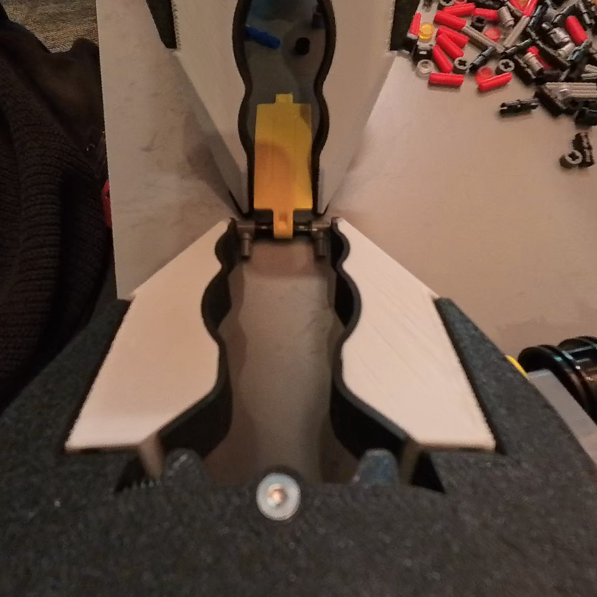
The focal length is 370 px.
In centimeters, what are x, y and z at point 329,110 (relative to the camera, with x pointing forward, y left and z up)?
(12.5, -1.1, 6.6)

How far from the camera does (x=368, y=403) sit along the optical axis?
0.07 meters

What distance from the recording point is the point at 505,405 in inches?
2.87

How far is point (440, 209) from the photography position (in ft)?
0.54

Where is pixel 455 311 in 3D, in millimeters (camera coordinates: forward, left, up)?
(94, -38, -2)

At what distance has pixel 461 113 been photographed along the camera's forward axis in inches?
6.81

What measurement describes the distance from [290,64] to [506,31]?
11.2 cm

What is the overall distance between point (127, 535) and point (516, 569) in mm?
48

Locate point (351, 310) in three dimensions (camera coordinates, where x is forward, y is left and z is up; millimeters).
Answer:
(104, -14, -3)

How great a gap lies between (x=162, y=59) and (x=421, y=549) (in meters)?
0.21

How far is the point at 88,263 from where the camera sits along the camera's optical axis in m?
0.23

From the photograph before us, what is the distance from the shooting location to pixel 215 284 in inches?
3.92

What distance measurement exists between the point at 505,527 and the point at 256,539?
0.114 feet

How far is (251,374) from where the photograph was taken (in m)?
0.15

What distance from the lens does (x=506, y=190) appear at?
0.17 metres

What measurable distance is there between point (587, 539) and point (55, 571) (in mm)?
69

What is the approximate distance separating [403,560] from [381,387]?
0.03 m

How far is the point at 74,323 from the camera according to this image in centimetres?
23.4
